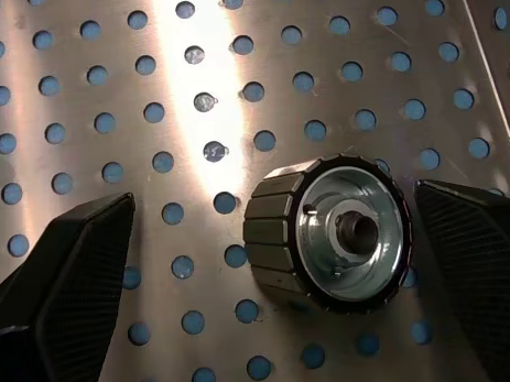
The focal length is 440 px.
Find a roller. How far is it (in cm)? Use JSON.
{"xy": [326, 232], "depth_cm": 8.8}
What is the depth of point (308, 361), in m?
0.105
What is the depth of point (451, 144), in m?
0.115
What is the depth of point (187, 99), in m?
0.120
